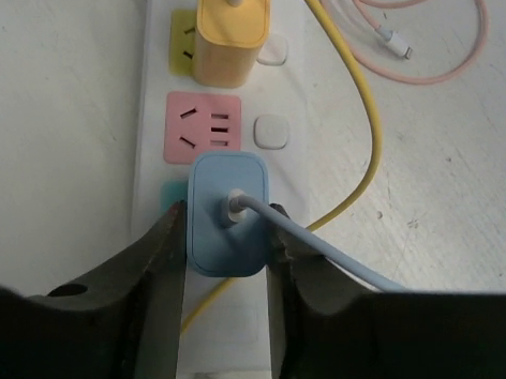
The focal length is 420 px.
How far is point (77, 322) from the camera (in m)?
0.047
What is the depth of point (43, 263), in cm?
19.2
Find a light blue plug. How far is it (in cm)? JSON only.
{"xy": [221, 252], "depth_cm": 13.8}
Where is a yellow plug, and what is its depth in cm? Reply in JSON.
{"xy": [231, 38], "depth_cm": 15.6}
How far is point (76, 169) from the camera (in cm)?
20.4
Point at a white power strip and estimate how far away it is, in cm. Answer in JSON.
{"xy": [226, 340], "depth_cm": 17.8}
